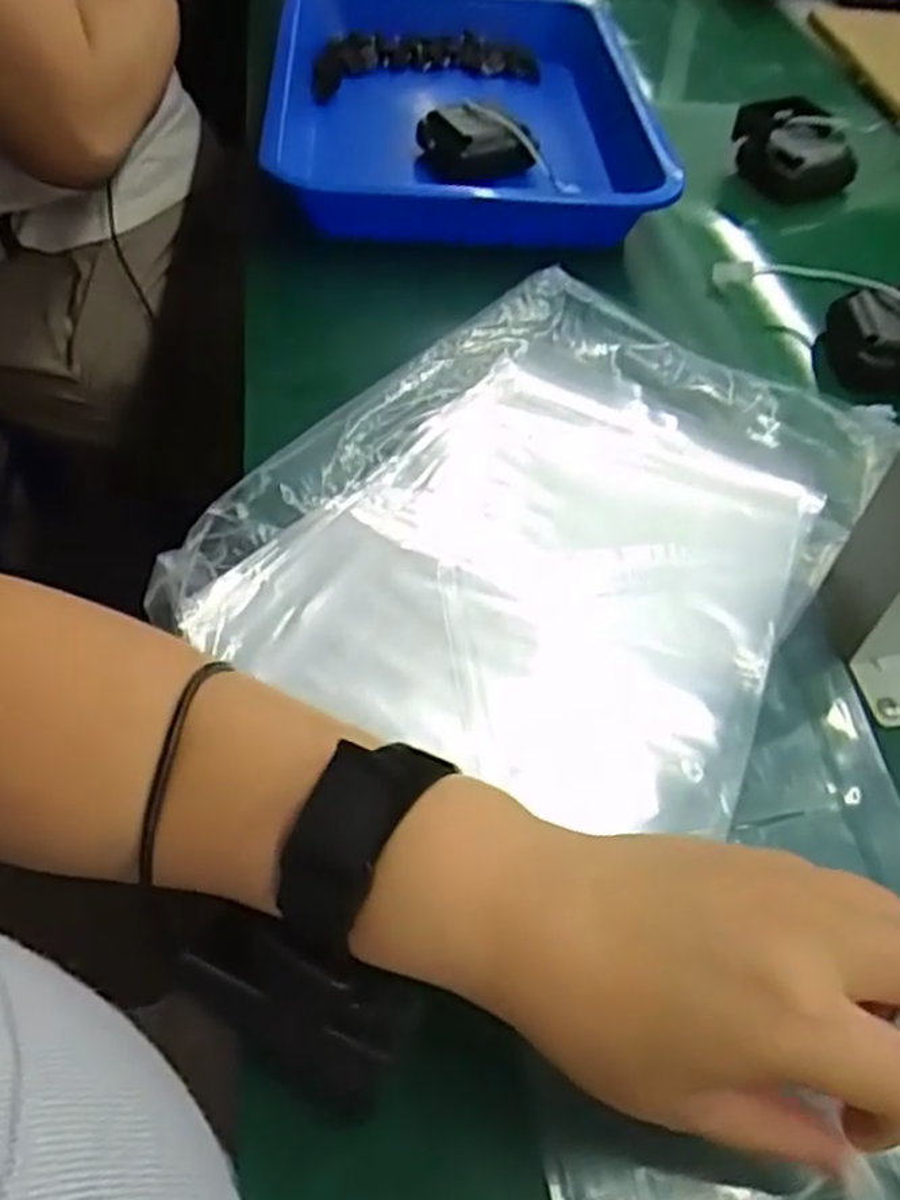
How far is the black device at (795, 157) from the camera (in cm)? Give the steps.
Opposite edges: (735, 162), (857, 162)
True size ≈ 9.9 cm
Size in pixels = 857 − 735 = 122 px
Focal length ≈ 910 px
Depth = focal length × true size ÷ size in pixels = 910 × 9.9 ÷ 122 = 73.8 cm
